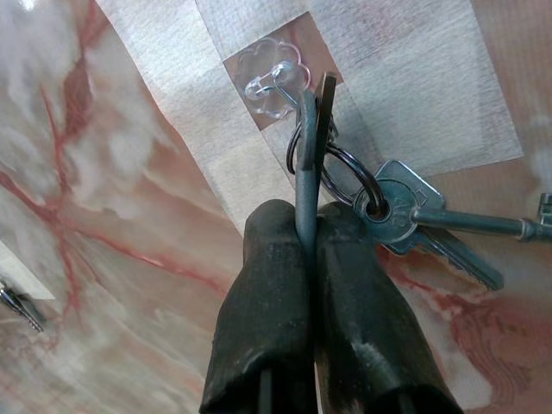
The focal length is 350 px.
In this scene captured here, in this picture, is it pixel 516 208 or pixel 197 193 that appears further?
pixel 197 193

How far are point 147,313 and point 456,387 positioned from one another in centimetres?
17.1

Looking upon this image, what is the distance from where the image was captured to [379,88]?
0.321ft

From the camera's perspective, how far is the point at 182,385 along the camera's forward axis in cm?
25.0

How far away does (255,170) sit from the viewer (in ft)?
0.423

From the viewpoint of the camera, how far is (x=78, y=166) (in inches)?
6.54

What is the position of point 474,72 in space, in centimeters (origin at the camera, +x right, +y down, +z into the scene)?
(5.0, -3.4, 8.7)

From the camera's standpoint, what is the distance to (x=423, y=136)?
0.100 metres

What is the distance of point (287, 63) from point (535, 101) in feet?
0.217

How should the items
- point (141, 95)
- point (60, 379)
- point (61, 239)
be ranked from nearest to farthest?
1. point (141, 95)
2. point (61, 239)
3. point (60, 379)

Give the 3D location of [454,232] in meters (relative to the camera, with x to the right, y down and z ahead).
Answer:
(0.057, 0.008, 0.110)

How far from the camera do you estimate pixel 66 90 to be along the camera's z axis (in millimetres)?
144

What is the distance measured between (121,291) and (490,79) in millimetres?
212

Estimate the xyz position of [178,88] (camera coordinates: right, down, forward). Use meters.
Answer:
(-0.035, -0.042, 0.123)

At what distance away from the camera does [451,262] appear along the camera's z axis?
0.113 m

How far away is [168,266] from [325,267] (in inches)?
5.09

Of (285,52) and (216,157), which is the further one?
(216,157)

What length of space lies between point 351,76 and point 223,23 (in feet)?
0.139

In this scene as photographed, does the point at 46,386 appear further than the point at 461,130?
Yes

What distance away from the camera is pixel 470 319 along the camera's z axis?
12.6 centimetres

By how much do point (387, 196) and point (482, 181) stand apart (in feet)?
0.087

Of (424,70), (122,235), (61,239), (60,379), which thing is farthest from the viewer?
(60,379)

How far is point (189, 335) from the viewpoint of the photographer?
209 millimetres
